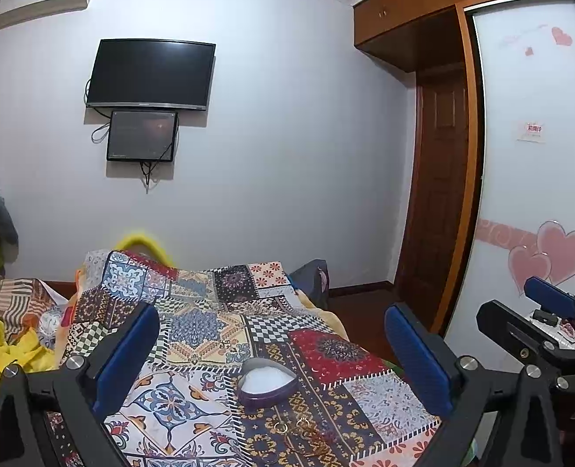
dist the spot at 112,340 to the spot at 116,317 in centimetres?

63.6

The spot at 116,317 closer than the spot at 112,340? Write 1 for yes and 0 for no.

0

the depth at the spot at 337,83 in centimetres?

172.1

